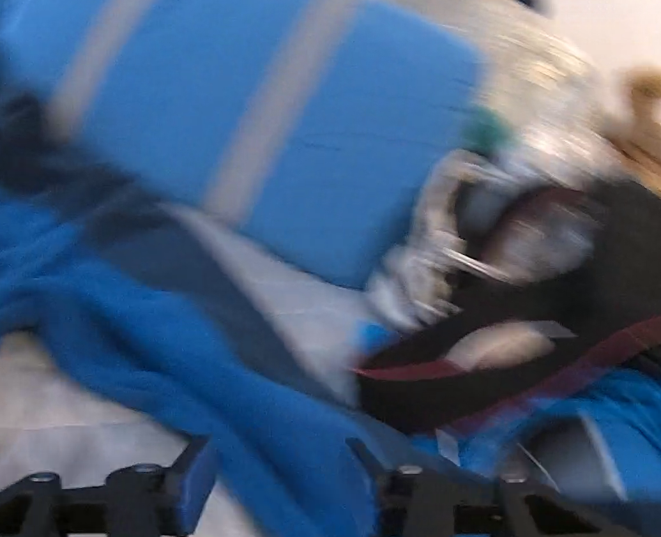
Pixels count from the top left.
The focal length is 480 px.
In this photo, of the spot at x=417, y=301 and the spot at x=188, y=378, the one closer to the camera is the spot at x=188, y=378.
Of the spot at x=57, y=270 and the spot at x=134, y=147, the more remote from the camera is the spot at x=134, y=147.
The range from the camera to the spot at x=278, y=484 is 235 millimeters.
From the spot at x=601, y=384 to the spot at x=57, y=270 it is 424 millimeters.
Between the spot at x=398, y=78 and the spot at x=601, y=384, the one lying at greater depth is the spot at x=398, y=78.
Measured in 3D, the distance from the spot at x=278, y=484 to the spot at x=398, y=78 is 442 millimeters.
